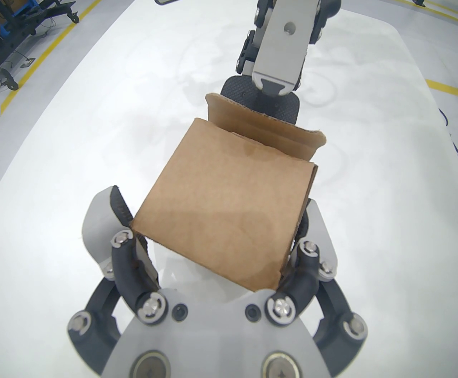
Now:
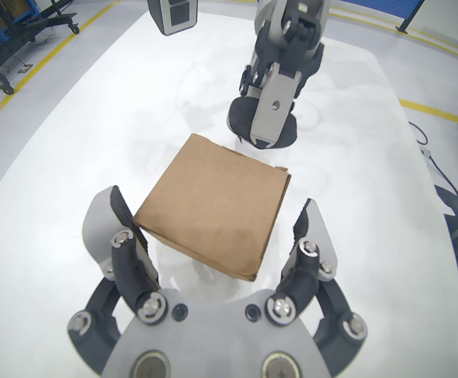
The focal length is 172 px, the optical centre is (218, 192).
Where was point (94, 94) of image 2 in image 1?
[91, 82]
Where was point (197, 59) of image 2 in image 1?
[198, 36]
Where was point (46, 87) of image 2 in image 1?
[49, 80]
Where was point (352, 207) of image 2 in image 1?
[375, 197]
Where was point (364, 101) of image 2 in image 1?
[386, 76]
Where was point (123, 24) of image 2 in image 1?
[123, 9]
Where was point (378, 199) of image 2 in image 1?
[403, 187]
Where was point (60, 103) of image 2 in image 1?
[57, 94]
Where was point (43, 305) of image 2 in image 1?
[48, 305]
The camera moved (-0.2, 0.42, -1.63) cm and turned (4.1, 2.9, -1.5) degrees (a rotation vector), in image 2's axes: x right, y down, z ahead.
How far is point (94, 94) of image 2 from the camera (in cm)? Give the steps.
Match in image 1: (91, 82)
Lens distortion: too large to triangulate
Depth: about 26.2 cm
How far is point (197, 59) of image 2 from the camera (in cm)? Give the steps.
Match in image 1: (198, 36)
Lens distortion: too large to triangulate
Depth: about 31.5 cm
